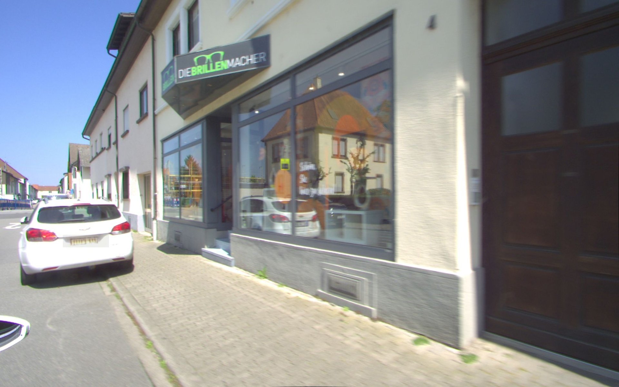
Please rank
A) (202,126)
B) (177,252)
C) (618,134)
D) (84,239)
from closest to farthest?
1. (618,134)
2. (84,239)
3. (202,126)
4. (177,252)

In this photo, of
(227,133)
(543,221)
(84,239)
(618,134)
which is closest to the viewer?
(618,134)

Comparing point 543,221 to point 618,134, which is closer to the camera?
point 618,134

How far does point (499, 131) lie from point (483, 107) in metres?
0.26

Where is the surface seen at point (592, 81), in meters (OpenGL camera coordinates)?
(2.19, 0.88, -2.46)

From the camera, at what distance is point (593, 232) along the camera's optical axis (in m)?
2.48

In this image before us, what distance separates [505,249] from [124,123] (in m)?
17.9

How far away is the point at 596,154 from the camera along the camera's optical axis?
2459 mm

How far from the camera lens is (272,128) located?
8712 millimetres

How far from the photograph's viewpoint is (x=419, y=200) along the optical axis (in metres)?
3.15

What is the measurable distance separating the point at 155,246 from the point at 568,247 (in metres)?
9.68

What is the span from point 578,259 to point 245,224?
16.3 feet

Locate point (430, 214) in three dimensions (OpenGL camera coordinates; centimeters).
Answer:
(117, -14, -308)

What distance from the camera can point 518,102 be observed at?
3.60 metres

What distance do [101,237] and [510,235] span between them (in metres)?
6.40

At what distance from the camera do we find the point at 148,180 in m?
13.5

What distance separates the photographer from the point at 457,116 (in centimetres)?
286

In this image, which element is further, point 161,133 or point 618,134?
point 161,133

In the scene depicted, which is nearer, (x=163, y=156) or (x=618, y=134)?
(x=618, y=134)

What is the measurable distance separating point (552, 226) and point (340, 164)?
9.69 feet

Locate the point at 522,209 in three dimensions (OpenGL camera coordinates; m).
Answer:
(1.90, -0.08, -2.84)

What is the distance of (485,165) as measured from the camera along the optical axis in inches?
119

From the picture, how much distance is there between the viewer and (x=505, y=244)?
9.68ft
